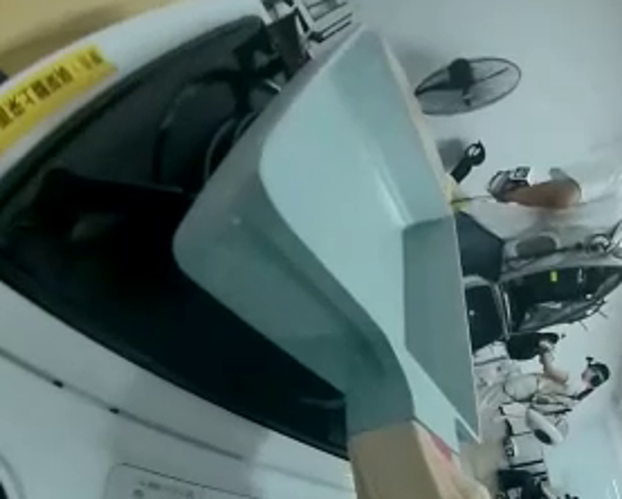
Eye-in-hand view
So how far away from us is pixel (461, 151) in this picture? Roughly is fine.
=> About 2.9 m.
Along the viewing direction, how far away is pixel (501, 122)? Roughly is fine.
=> About 2.6 m.
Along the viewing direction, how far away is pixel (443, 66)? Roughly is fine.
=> About 2.5 m.
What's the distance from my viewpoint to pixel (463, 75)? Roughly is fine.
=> About 2.4 m.
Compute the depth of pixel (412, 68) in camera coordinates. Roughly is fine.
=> About 2.6 m.
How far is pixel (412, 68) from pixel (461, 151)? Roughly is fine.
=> About 0.8 m.
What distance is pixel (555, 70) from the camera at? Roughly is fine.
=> About 2.2 m.
